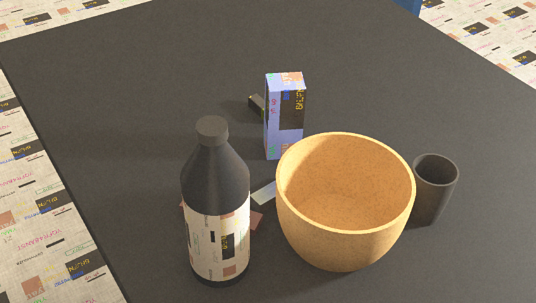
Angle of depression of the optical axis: 44 deg
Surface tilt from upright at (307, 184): 18 deg
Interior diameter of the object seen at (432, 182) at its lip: 2.0 inches
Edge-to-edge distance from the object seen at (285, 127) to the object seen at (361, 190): 2.3 inches
